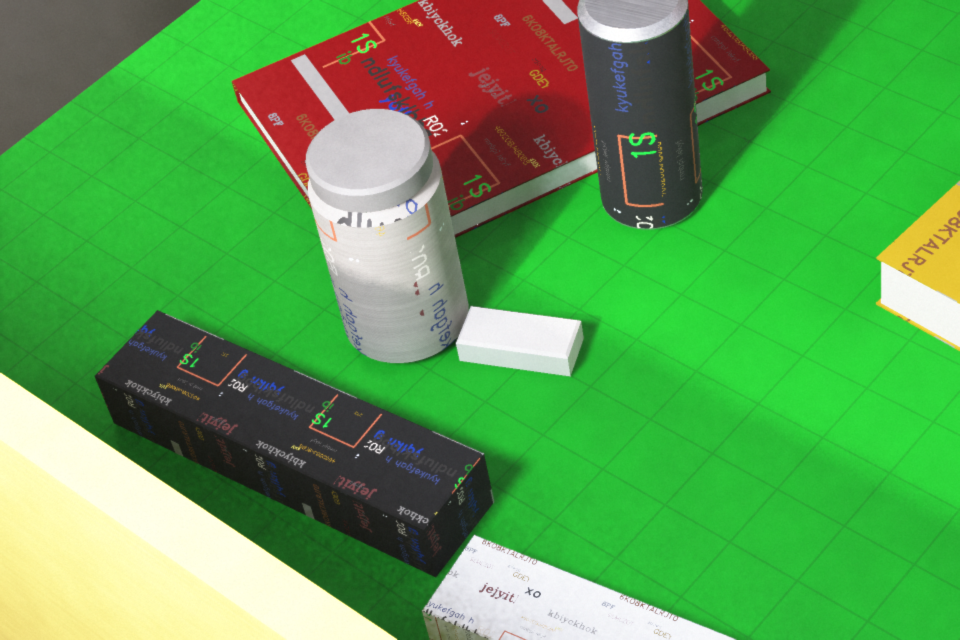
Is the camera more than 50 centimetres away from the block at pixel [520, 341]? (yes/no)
yes
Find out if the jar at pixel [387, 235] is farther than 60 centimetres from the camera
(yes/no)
yes
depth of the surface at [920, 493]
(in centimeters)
93.6 centimetres
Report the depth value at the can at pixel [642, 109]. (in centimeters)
100.5 centimetres
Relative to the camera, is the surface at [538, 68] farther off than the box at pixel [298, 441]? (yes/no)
yes
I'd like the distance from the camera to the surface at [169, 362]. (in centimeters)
100.1 centimetres
